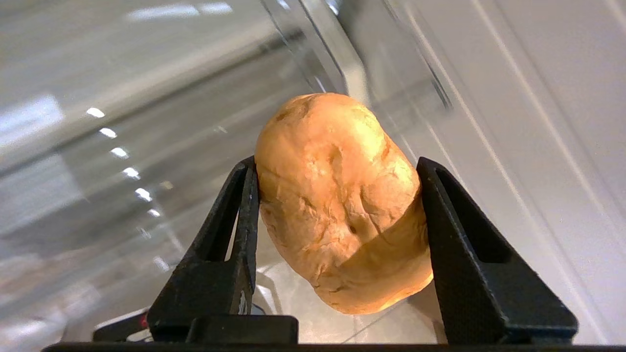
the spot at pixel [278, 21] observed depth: 353 millimetres
